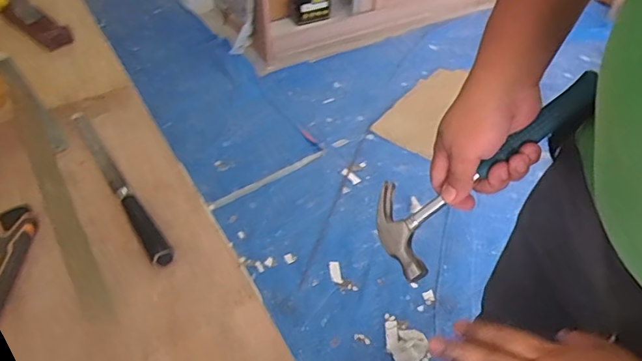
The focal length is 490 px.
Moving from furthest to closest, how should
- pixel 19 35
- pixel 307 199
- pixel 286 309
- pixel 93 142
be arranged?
pixel 307 199 → pixel 286 309 → pixel 19 35 → pixel 93 142

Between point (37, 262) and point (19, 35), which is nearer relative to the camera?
point (37, 262)

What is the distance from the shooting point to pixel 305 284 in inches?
48.30

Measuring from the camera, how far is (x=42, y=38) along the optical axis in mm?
834

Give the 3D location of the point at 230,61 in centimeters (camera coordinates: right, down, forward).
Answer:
(-33.5, -43.8, 179.1)

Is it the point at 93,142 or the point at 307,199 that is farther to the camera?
the point at 307,199

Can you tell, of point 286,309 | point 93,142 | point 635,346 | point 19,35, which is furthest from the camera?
point 286,309

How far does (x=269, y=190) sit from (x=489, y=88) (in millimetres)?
1090

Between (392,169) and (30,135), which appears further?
(392,169)

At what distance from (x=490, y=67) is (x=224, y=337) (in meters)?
0.34

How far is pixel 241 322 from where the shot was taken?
0.47m

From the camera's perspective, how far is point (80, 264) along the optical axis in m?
0.52

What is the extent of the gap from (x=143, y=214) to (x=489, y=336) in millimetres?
387

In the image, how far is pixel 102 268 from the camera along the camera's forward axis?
1.703 feet

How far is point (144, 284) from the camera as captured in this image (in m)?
0.50

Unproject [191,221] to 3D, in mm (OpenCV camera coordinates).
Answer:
(-151, 48, 566)

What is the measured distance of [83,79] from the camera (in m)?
0.78

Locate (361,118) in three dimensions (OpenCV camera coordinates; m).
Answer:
(0.138, -0.212, 1.675)

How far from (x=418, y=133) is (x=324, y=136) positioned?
31.2 centimetres

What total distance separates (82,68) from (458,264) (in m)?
0.95

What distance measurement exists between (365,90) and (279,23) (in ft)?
1.48

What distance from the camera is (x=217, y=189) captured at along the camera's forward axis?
1.45 metres

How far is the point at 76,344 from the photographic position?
1.498ft
